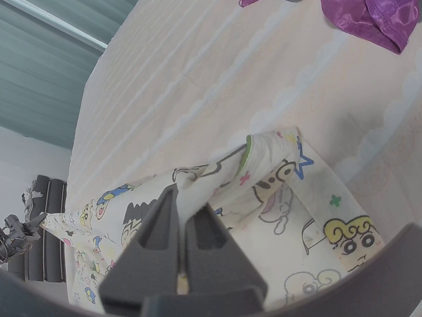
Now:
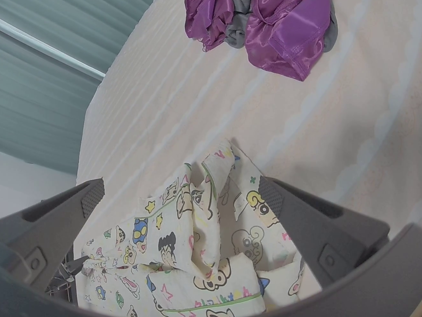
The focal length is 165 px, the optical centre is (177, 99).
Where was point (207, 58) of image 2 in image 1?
[245, 15]
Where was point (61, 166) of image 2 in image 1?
[59, 140]
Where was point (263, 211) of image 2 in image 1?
[348, 249]
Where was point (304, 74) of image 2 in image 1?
[401, 45]
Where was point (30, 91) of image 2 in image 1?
[28, 61]
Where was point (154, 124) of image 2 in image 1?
[164, 99]
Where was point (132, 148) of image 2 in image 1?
[133, 129]
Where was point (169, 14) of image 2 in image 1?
out of view
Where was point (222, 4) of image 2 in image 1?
out of view
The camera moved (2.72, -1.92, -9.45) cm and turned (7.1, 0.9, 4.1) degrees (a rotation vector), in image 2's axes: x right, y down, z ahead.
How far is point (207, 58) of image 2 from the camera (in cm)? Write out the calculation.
In image 1: (245, 15)
Lens distortion: too large to triangulate
Depth by eye ≈ 32.1 cm
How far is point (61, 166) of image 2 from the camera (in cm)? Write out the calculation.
In image 1: (59, 140)
Lens distortion: too large to triangulate
Depth by eye ≈ 191.0 cm
